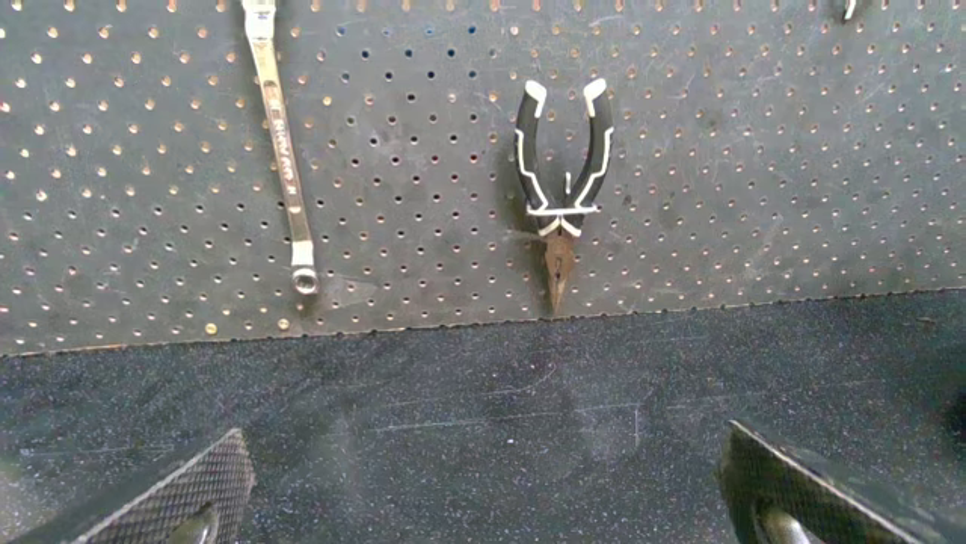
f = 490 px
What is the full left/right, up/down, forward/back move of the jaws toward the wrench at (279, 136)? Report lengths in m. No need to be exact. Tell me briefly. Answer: Should be 0.13 meters left, 0.02 meters up and 0.23 meters forward.
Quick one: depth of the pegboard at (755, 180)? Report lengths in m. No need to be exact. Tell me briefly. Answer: Roughly 0.36 meters.
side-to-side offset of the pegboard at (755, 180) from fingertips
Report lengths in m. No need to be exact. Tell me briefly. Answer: 0.19 meters right to line up with the pegboard at (755, 180).
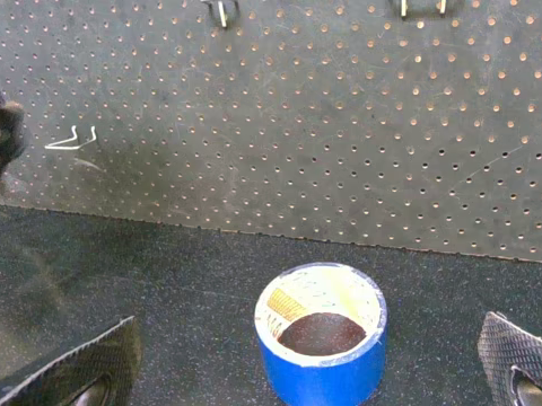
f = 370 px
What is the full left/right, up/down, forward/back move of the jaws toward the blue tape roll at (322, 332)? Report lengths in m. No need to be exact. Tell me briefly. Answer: Should be 0.01 meters right, 0.15 meters down and 0.14 meters forward.
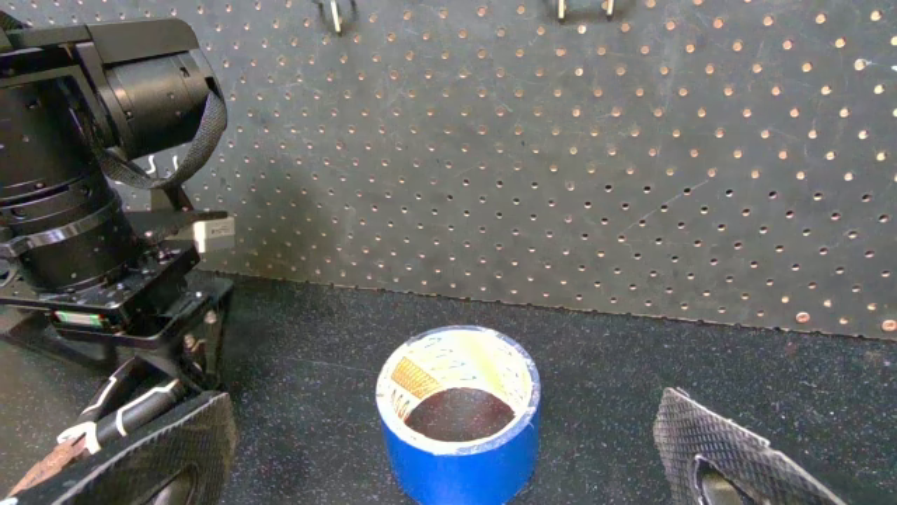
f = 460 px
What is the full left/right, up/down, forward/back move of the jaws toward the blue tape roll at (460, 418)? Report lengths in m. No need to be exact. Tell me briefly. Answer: Should be 0.01 meters right, 0.15 meters down and 0.13 meters forward.
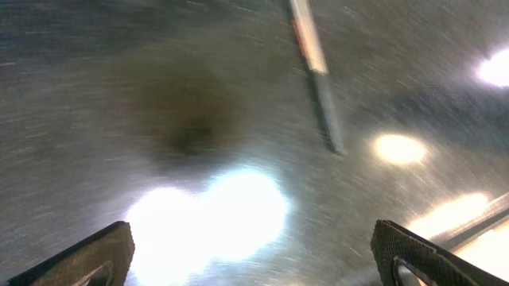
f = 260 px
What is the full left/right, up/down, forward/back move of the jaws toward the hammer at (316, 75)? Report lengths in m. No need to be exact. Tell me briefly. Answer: Should be 0.05 meters right, 0.02 meters up and 0.17 meters forward.
